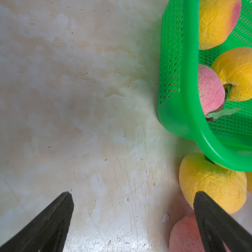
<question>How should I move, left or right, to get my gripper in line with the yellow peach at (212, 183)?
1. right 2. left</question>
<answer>1</answer>
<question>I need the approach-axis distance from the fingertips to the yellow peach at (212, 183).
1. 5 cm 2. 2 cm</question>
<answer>1</answer>
